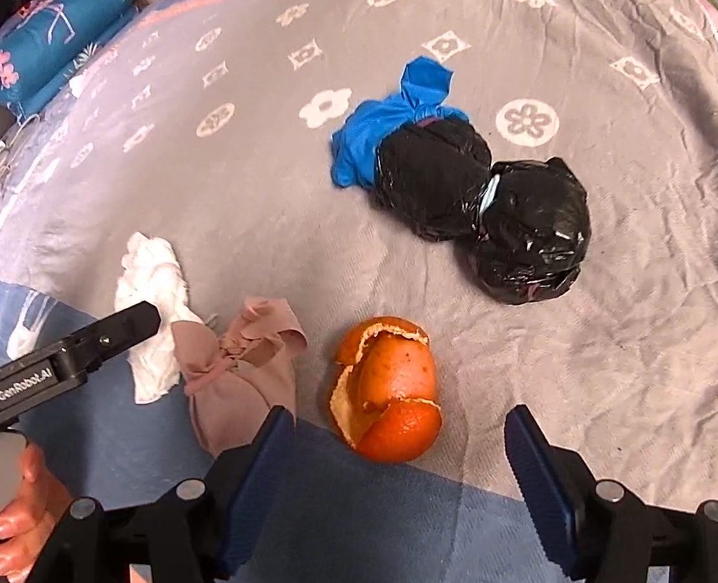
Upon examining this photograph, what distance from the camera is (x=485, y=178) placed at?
177 millimetres

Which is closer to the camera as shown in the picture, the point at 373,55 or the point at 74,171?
the point at 373,55

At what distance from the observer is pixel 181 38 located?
0.524m

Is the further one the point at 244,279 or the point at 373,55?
the point at 373,55

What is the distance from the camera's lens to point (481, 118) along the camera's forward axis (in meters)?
0.242

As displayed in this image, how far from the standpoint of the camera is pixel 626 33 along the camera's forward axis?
0.231 meters

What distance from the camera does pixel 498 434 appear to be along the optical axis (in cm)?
15.3

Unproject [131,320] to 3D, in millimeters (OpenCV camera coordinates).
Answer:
(-113, 13, 173)

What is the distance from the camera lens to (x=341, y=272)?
0.221 meters

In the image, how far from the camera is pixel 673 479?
0.113 m

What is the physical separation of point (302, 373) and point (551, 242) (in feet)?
0.438

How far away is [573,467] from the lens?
7.7cm

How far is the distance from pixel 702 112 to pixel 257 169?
0.334 metres

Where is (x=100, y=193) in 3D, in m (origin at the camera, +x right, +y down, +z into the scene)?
(-0.306, -0.117, 0.384)

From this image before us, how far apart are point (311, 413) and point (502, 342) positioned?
0.317 feet

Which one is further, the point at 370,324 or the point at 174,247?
the point at 174,247

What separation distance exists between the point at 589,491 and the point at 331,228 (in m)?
0.200
